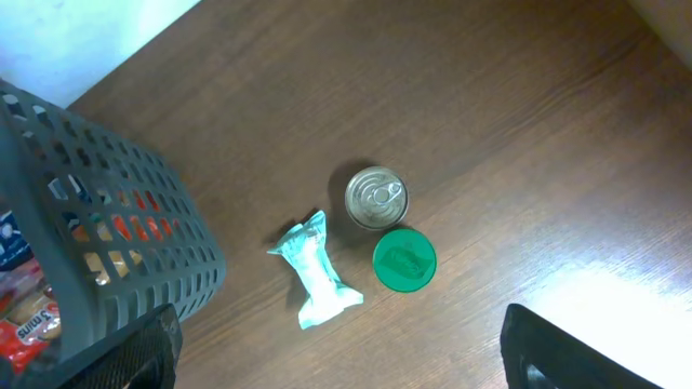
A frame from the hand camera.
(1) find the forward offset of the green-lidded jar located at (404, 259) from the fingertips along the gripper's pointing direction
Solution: Around 0.229 m
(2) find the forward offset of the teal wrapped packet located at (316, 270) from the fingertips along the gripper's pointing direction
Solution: Around 0.268 m
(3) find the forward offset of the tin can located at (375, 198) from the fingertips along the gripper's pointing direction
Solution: Around 0.310 m
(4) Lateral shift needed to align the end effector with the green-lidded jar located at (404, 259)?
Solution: Right: 0.062 m
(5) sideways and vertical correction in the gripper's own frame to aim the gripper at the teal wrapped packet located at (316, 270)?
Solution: Left: 0.033 m / down: 0.185 m
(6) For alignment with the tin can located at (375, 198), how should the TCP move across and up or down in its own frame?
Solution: Right: 0.037 m / down: 0.109 m
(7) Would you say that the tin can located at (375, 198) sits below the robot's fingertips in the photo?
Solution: No
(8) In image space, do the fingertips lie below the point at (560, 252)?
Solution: Yes
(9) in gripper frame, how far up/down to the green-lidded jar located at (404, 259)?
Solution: Down: 0.141 m
